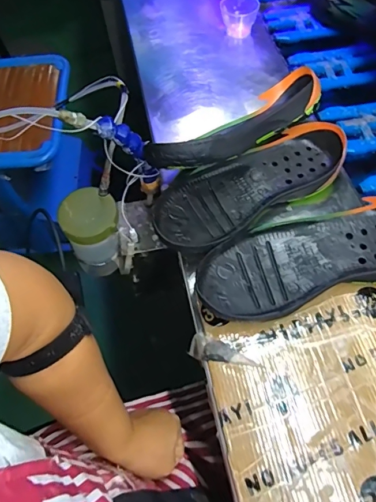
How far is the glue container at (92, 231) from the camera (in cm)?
55.8
